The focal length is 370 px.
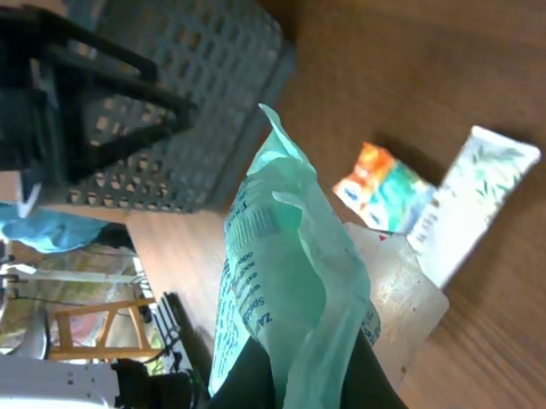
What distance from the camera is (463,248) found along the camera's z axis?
12.74 inches

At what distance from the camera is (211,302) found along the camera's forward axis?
63.0 cm

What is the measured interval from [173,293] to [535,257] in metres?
0.614

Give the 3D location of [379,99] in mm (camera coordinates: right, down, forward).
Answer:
(134, -132, 455)

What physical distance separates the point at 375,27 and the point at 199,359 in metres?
0.571

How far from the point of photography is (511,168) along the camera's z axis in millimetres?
286

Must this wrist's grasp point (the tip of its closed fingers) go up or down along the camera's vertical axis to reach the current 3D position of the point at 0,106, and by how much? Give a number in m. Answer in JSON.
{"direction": "up", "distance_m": 0.082}

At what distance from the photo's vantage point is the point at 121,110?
0.471 metres

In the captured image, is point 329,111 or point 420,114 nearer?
point 420,114

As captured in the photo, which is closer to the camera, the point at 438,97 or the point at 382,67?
the point at 438,97

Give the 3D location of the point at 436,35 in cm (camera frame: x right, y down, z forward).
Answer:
(18.9, -19.6, 41.1)

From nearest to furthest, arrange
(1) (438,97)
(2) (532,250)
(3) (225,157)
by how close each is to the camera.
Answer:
(2) (532,250) < (1) (438,97) < (3) (225,157)

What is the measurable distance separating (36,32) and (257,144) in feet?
1.416

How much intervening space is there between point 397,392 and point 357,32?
0.455 m

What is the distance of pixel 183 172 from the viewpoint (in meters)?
0.584

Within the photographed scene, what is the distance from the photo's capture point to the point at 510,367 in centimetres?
29.3

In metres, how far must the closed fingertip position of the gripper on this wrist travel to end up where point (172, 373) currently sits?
0.602

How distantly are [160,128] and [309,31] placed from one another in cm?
45.3

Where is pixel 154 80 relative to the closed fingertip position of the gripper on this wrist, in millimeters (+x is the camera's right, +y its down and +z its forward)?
(-101, -133, 205)

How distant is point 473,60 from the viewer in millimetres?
371

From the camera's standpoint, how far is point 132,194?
0.558 meters

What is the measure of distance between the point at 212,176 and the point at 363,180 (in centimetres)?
29.1

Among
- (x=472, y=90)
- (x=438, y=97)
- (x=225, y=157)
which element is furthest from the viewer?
(x=225, y=157)

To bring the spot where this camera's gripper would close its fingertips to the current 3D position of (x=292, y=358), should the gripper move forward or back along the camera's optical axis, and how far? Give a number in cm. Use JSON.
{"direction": "back", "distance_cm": 2.2}

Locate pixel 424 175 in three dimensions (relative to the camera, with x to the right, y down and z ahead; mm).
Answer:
(164, -31, 386)

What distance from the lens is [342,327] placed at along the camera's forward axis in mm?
74

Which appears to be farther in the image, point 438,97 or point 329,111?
point 329,111
